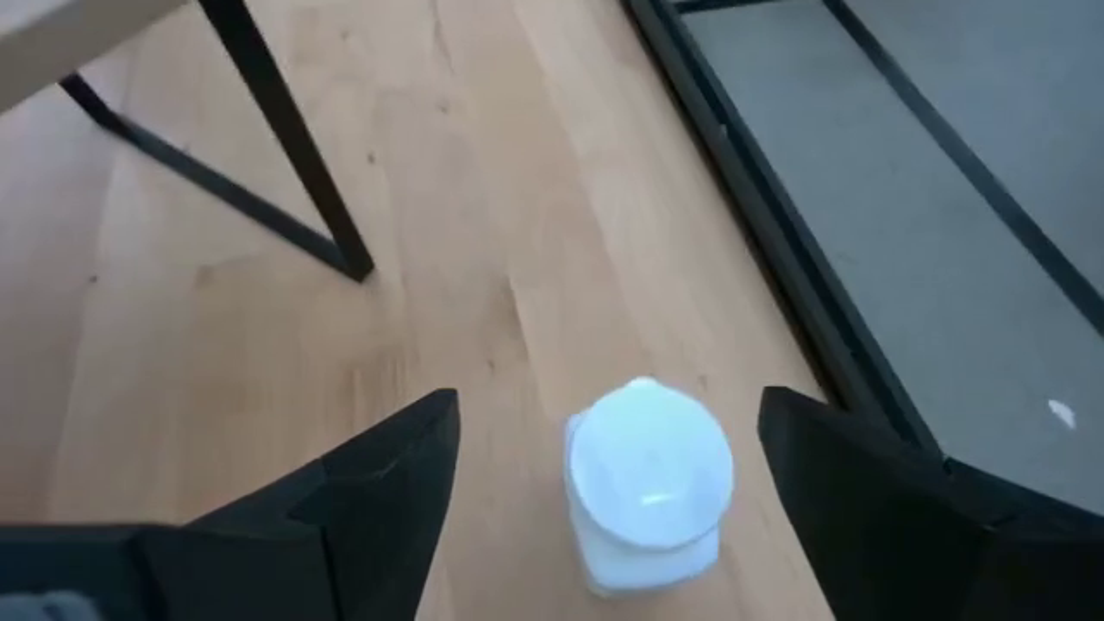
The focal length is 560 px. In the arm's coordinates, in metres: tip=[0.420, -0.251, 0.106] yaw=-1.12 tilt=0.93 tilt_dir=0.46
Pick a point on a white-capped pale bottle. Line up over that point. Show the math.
White-capped pale bottle: at (647, 483)
Where the gripper would land: (599, 453)
Gap right in the picture ≈ 0.011 m
Gap up in the picture ≈ -0.007 m
Picture right, in the arm's axes = (cos(yaw), sin(yaw)) = (cos(-1.12), sin(-1.12)) = (0.436, -0.900)
Picture up, in the arm's axes = (-sin(yaw), cos(yaw)) = (0.900, 0.436)
Move = gap right × picture right + gap up × picture up = 0.011 × (0.436, -0.900) + (-0.007) × (0.900, 0.436) = (-0.002, -0.013) m
Goal = tip + move = (0.420, -0.251) + (-0.002, -0.013) = (0.418, -0.264) m
Distance to move = √((-0.002)² + (-0.013)²) = 0.013 m
Lined up before the move (within 0.02 m)? 0.013 < 0.02, so yes
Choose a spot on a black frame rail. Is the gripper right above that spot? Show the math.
Black frame rail: at (778, 225)
Where the gripper would land: (599, 453)
Gap right in the picture ≈ 0.089 m
Gap up in the picture ≈ 0.125 m
Picture right, in the arm's axes = (cos(yaw), sin(yaw)) = (cos(-1.12), sin(-1.12)) = (0.436, -0.900)
Picture up, in the arm's axes = (-sin(yaw), cos(yaw)) = (0.900, 0.436)
Move = gap right × picture right + gap up × picture up = 0.089 × (0.436, -0.900) + 0.125 × (0.900, 0.436) = (0.151, -0.026) m
Goal = tip + move = (0.420, -0.251) + (0.151, -0.026) = (0.571, -0.277) m
Distance to move = √(0.151² + (-0.026)²) = 0.153 m
Lined up (within 0.02 m)? 0.153 ≥ 0.02, so no
